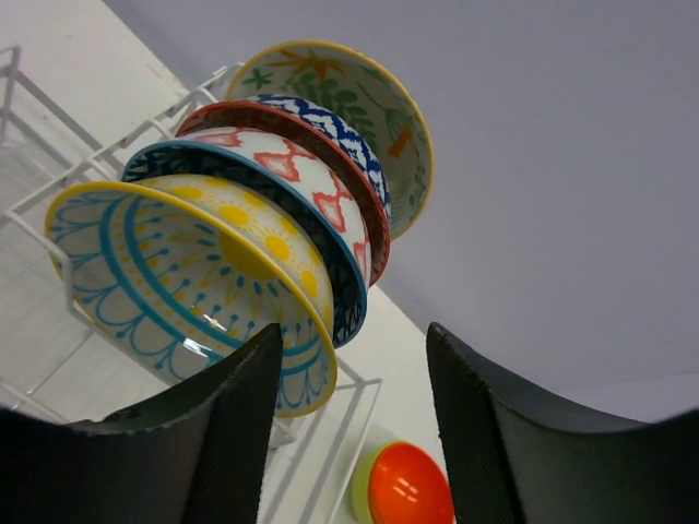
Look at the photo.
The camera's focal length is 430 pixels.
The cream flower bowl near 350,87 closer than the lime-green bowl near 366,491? Yes
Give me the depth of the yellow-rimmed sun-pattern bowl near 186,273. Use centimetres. 20.2
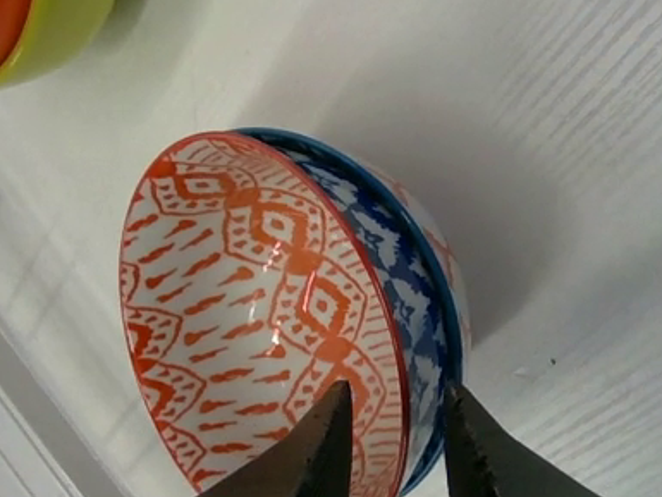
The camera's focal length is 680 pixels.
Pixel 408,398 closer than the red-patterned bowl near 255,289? Yes
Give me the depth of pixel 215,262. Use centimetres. 22.6
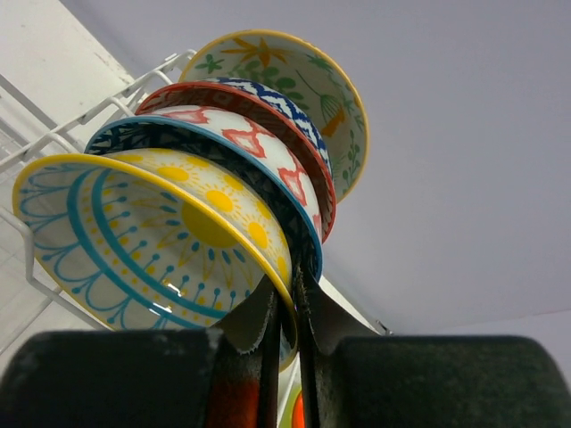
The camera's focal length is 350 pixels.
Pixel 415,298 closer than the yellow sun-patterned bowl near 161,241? No
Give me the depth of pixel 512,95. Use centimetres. 40.2
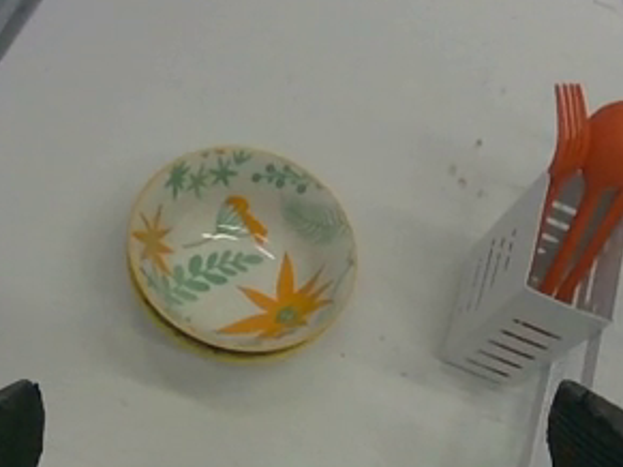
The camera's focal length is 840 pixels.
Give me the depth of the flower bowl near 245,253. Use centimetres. 49.3
